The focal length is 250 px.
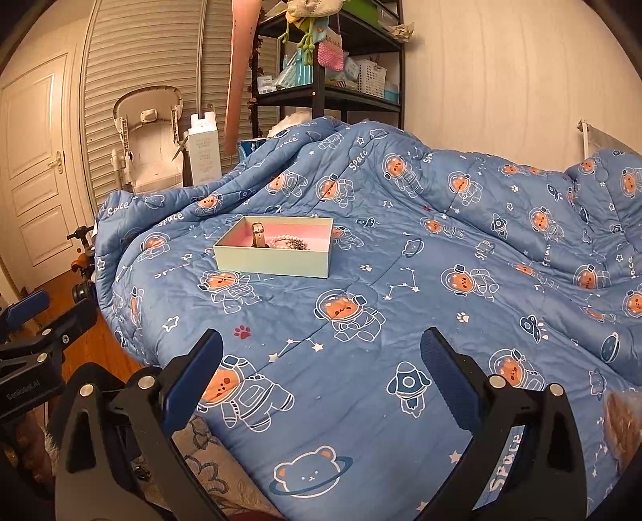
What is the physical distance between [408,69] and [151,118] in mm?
1643

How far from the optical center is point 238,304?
336 mm

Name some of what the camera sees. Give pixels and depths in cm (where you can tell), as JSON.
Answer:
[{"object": "pearl bracelet", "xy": [280, 241]}, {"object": "brown-strapped watch", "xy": [259, 235], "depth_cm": 44.6}]

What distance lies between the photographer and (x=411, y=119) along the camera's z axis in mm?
1330

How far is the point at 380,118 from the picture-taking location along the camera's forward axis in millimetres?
1440

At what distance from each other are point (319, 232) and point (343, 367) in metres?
0.326

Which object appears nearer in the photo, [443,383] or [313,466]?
[443,383]

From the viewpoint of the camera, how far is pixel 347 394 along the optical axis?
0.718 feet

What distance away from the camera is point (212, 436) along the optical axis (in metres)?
0.164

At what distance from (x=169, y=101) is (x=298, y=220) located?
1447 millimetres

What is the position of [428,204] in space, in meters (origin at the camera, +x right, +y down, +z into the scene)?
(0.297, -0.148, 0.620)

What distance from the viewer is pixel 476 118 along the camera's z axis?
103.0cm

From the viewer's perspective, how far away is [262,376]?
234mm

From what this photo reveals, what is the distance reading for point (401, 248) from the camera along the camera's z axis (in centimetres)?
48.2

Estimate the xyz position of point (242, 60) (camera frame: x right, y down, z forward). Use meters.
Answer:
(-0.364, -0.923, 0.828)

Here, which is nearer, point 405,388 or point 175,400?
point 175,400

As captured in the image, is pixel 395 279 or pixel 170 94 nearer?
pixel 395 279

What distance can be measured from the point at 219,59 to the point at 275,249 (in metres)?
1.881
